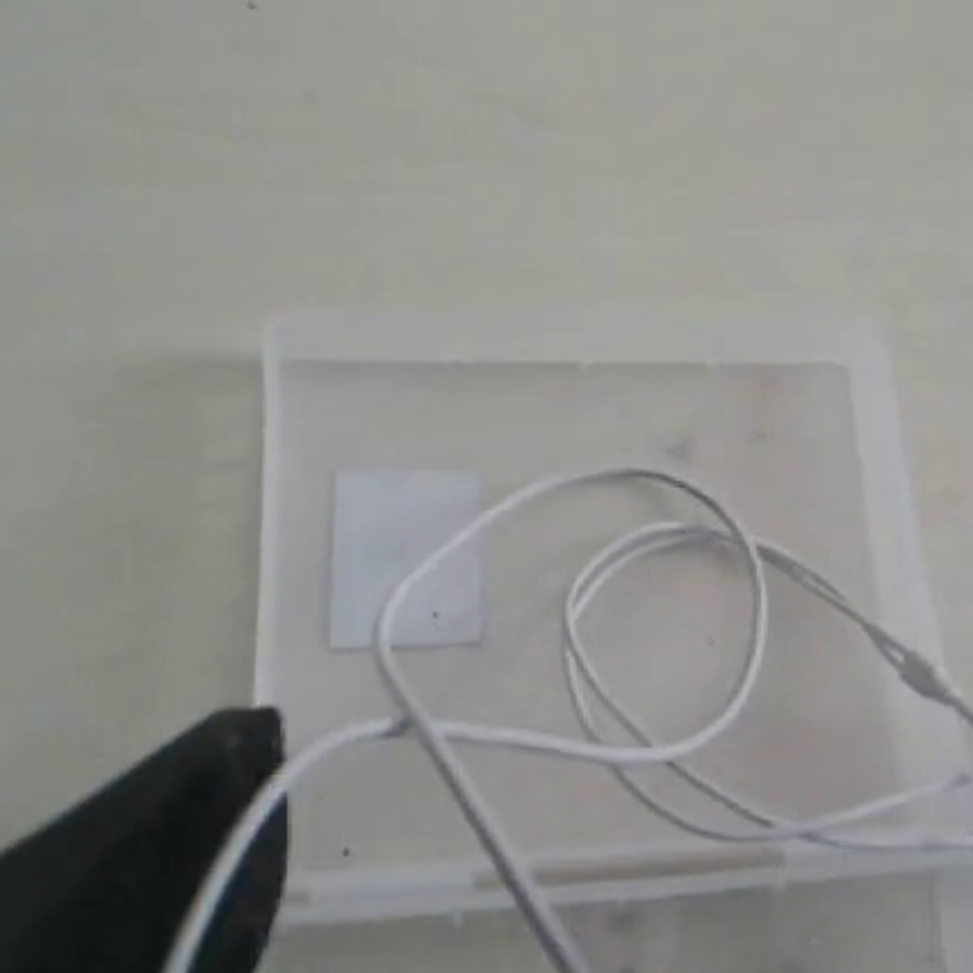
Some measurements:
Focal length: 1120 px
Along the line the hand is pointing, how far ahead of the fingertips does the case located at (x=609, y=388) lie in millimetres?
Something like 106 millimetres.
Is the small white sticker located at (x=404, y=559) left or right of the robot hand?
That's left.
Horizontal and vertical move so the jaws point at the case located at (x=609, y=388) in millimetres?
It needs 9 millimetres to the left and 16 millimetres up.
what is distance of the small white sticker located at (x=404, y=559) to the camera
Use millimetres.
Around 194 millimetres.
